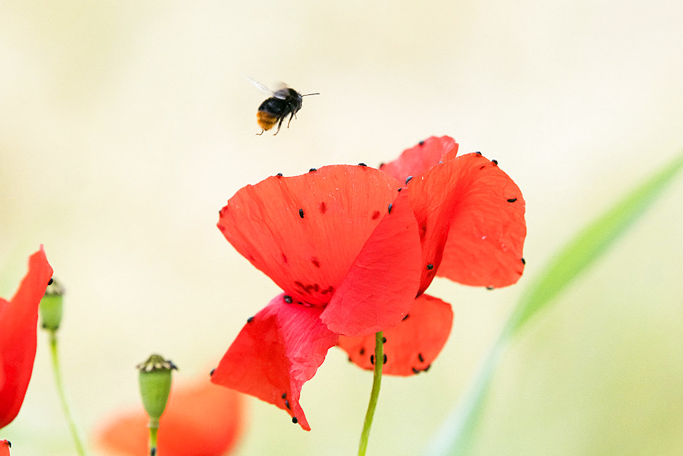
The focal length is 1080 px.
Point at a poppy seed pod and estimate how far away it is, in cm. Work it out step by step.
Pixel: (155, 384)
Opposite edges: (154, 419), (156, 355)
Apparent size = sqrt((156 - 154)^2 + (419 - 355)^2) = 64 px
True size: about 1.4 cm
Distance from the camera = focal length * true size / apparent size = 1080 * 1.4 / 64 = 23.6 cm
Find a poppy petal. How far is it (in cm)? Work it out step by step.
Pixel: (308, 225)
Opposite edges: (238, 251), (399, 185)
Apparent size = sqrt((399 - 238)^2 + (251 - 185)^2) = 174 px
True size: about 3.6 cm
Distance from the camera = focal length * true size / apparent size = 1080 * 3.6 / 174 = 22.3 cm
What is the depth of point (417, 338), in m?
0.259
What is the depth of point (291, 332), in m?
0.227
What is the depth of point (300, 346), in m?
0.222
